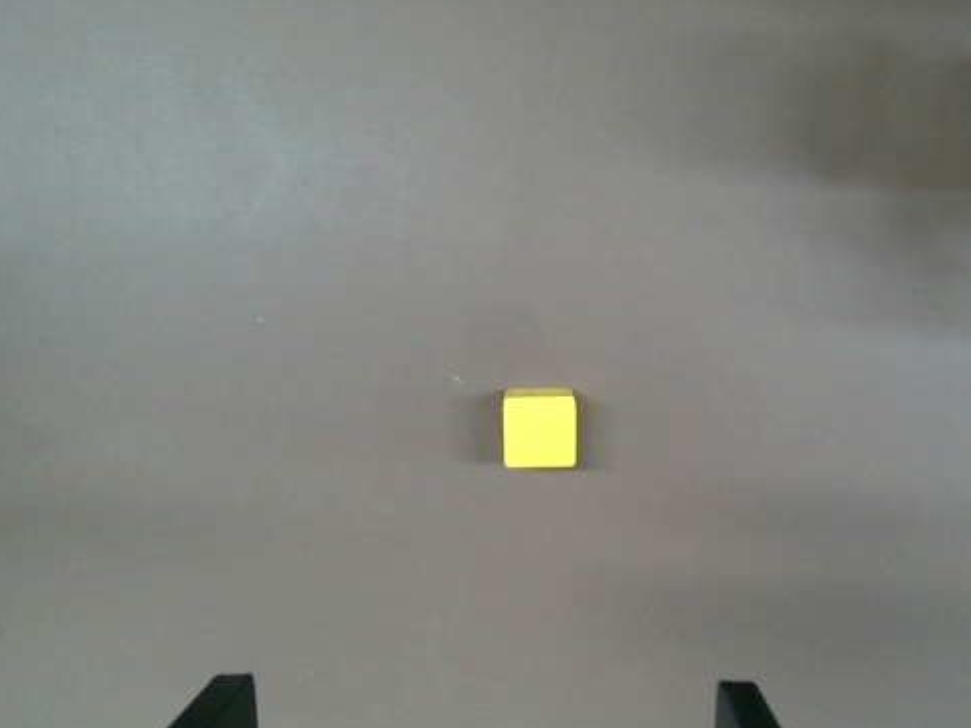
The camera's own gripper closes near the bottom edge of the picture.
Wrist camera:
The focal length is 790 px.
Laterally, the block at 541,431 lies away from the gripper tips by 12 millimetres to the right.
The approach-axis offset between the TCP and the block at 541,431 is 377 millimetres.
